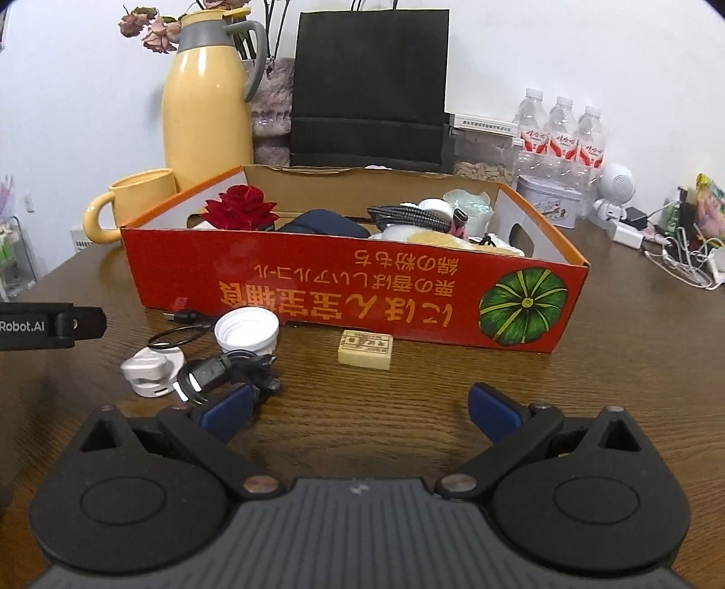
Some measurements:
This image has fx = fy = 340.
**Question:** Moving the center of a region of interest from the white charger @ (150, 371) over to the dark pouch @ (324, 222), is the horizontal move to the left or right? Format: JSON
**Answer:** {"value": "right"}

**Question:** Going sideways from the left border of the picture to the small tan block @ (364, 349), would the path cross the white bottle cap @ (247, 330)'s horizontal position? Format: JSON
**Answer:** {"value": "yes"}

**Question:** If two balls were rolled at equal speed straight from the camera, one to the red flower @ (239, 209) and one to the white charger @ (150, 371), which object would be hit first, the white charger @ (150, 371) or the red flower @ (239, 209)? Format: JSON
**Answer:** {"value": "the white charger"}

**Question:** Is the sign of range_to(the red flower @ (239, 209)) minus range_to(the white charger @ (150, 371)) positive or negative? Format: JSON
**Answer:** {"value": "positive"}

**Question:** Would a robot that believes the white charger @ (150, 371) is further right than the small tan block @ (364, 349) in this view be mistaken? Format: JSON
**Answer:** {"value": "yes"}

